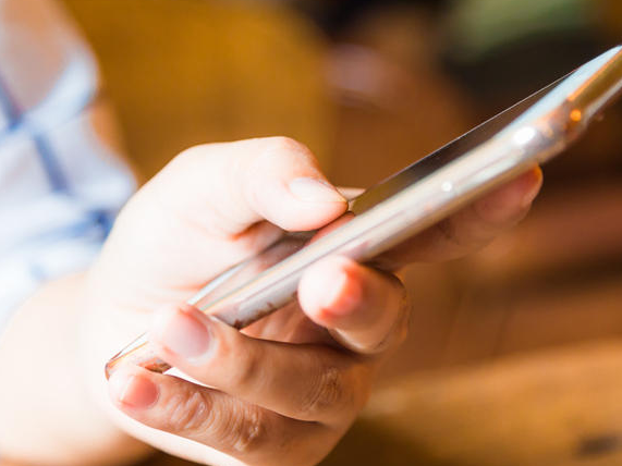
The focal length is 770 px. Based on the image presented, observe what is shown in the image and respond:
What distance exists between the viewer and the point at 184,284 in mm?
204

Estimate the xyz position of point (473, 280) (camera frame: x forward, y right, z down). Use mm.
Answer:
(635, 133, 39)

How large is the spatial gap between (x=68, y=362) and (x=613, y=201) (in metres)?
0.52

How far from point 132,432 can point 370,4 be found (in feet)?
6.39

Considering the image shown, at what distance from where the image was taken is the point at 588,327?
2.23 feet

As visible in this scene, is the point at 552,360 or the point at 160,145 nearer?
the point at 552,360

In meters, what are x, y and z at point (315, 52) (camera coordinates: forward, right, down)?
(0.79, 0.00, -0.19)

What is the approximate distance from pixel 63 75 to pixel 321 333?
21 centimetres

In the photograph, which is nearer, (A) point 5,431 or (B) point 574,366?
(A) point 5,431

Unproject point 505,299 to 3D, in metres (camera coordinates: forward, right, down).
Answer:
(0.65, 0.16, 0.06)

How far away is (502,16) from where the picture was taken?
133 cm

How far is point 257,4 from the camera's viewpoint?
90 cm

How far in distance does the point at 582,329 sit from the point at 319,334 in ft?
1.75

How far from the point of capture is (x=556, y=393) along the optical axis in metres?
0.31

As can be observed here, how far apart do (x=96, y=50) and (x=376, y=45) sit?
1037 mm

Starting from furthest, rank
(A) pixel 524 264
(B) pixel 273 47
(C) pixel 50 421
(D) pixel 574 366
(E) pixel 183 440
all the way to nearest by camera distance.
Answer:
(B) pixel 273 47, (A) pixel 524 264, (D) pixel 574 366, (C) pixel 50 421, (E) pixel 183 440

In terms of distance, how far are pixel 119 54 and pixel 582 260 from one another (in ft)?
1.44

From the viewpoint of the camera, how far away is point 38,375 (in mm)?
267

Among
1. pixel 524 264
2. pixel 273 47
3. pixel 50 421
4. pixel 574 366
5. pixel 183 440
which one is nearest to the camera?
pixel 183 440

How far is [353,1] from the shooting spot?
2056 millimetres

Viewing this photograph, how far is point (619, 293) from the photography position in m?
0.66

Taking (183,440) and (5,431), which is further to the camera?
(5,431)

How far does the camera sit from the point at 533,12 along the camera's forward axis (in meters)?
1.27
